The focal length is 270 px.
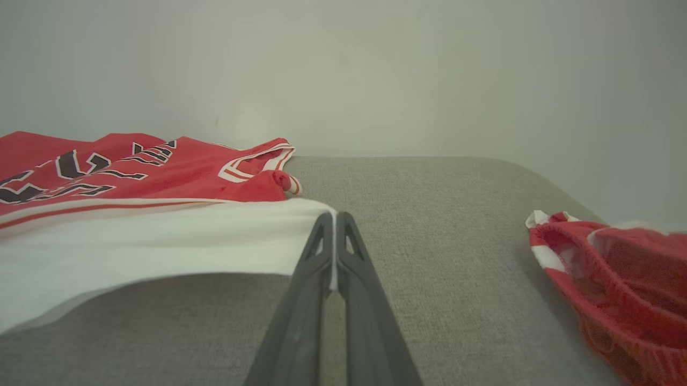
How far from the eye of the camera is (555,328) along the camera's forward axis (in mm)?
148

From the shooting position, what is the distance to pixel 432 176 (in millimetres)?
302

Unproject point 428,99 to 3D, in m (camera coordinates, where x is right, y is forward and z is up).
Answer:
(0.149, 0.472, 0.203)

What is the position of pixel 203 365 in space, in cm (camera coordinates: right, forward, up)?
(-6.5, 11.9, -7.1)

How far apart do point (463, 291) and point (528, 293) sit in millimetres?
45

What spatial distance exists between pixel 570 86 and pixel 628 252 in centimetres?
48.8

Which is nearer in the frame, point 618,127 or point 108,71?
point 108,71

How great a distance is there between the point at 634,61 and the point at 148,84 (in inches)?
34.24

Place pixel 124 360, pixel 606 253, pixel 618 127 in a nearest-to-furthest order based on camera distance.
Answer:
pixel 124 360 → pixel 606 253 → pixel 618 127

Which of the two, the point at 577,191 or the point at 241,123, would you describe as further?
the point at 577,191

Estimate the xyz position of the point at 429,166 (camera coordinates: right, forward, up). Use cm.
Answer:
(10.6, 32.8, 5.7)

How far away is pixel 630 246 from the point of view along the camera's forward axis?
0.15m

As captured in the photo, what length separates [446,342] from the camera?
137 mm

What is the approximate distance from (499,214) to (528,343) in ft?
0.43

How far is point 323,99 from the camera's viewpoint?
46.1 cm

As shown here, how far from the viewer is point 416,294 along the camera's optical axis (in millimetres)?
160

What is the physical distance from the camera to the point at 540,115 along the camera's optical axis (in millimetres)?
499

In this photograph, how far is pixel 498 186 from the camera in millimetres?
297

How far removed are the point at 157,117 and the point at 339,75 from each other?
32.9 centimetres

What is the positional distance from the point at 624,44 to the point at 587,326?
599 millimetres

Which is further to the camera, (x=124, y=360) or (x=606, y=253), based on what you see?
(x=606, y=253)

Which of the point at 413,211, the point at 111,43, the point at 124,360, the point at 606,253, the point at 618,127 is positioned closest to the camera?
the point at 124,360

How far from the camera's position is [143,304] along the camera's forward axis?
14.1 cm
